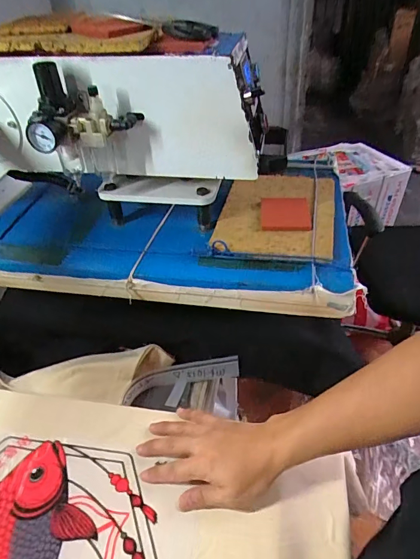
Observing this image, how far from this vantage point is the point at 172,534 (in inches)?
16.46

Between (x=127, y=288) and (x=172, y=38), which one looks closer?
(x=172, y=38)

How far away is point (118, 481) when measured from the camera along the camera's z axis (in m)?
0.463

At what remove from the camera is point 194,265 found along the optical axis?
57.4 centimetres

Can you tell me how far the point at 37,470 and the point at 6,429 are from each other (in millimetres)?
81

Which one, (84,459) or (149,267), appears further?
(149,267)

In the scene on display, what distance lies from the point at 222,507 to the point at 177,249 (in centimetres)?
35.1

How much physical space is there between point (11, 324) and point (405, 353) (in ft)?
2.131

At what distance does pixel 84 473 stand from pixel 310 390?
39.9 centimetres

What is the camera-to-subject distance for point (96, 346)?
725 mm

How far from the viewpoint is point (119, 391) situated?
633 millimetres

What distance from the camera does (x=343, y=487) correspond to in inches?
18.11

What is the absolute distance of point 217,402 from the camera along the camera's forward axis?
1146 mm

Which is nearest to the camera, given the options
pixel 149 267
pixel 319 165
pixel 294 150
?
pixel 149 267

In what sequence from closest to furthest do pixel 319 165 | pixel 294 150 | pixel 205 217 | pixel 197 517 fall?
pixel 197 517
pixel 205 217
pixel 319 165
pixel 294 150

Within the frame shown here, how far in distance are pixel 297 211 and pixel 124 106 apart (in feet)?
1.068

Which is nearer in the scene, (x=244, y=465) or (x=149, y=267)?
(x=244, y=465)

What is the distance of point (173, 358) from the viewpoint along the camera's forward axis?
673mm

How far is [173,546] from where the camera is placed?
16.14 inches

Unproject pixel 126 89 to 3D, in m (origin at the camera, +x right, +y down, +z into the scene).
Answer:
(-0.109, -0.248, 0.511)

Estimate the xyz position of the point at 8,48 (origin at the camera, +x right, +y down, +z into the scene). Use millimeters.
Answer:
(-250, -287, 486)

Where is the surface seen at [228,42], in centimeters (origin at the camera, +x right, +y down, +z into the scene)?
(2.5, -31.8, 52.3)

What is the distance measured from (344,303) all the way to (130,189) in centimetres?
36.1
